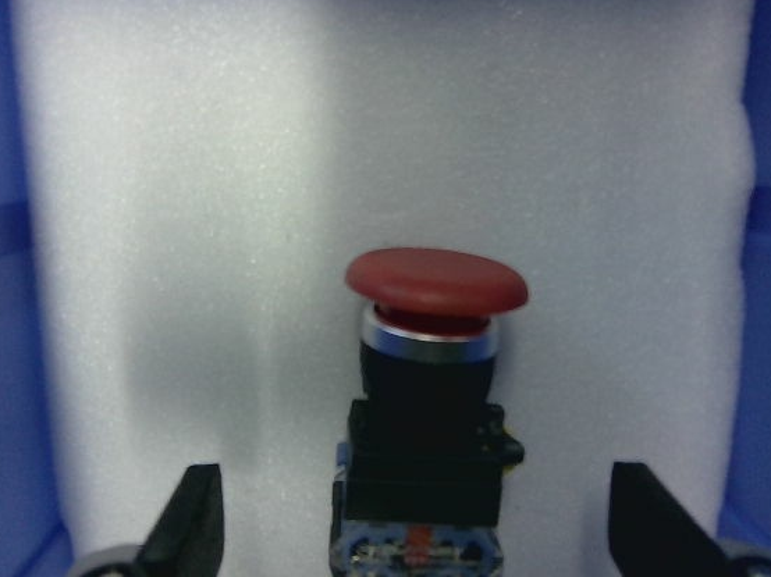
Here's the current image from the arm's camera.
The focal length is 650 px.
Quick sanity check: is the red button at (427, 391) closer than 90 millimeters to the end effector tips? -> Yes
